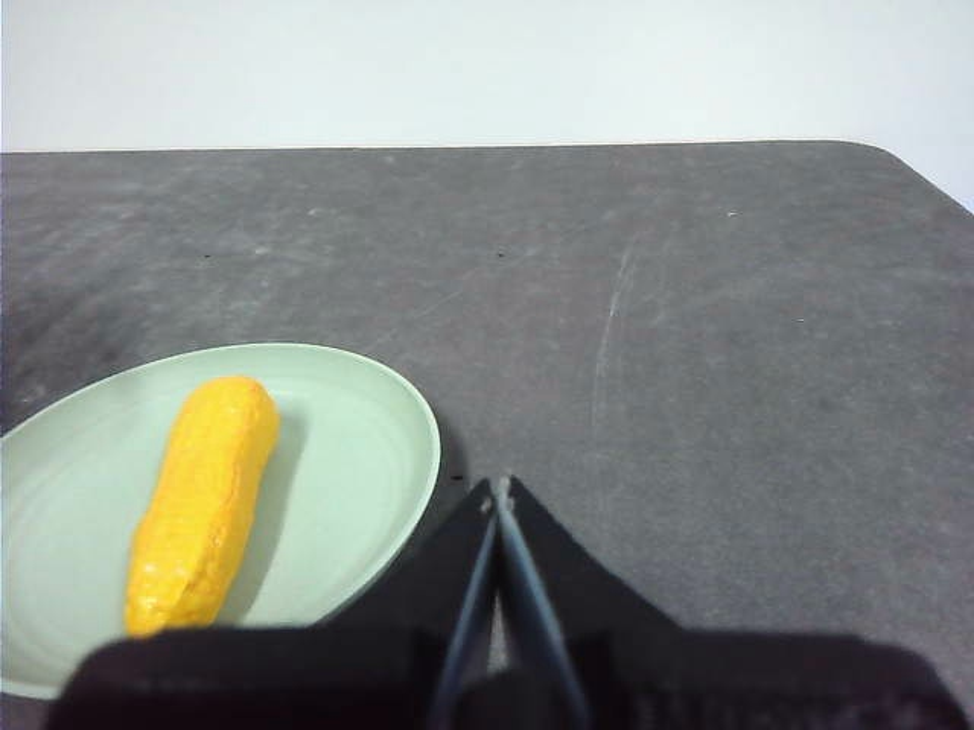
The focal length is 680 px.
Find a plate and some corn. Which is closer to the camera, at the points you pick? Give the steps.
Plate: at (346, 487), depth ≈ 30.4 cm
Corn: at (194, 528), depth ≈ 24.2 cm
Depths: 24.2 < 30.4
Answer: corn
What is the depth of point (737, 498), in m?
0.296
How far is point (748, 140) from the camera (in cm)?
74.0
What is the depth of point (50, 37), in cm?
72.2
